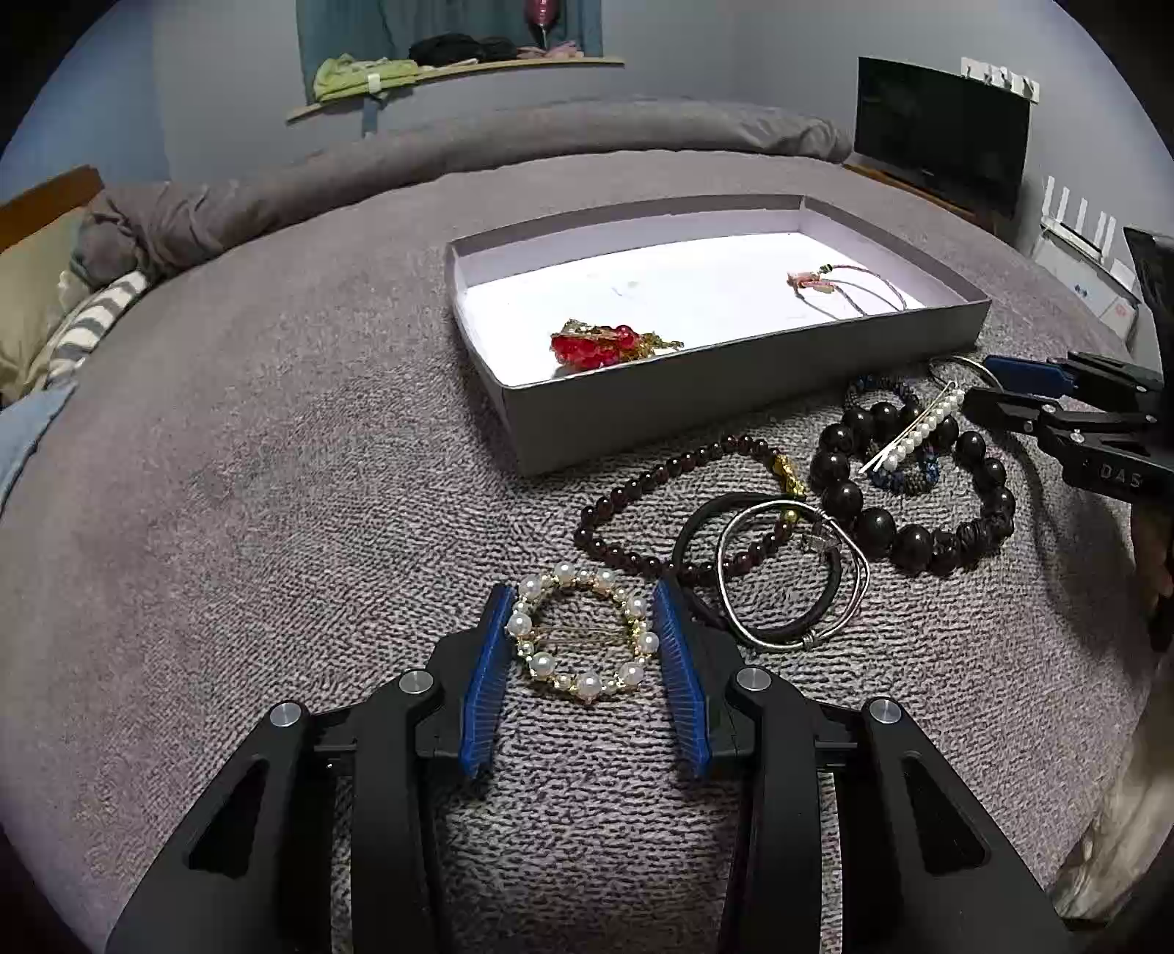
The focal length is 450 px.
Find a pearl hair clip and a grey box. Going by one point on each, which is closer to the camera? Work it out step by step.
Pearl hair clip: at (536, 650), depth ≈ 11.1 cm
Grey box: at (572, 419), depth ≈ 13.7 cm
Depths: 11.1 < 13.7
Closer: pearl hair clip
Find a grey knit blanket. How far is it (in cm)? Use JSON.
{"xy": [275, 488], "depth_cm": 15.9}
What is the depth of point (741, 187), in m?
0.46
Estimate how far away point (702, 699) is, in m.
0.07
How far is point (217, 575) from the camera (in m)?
0.13
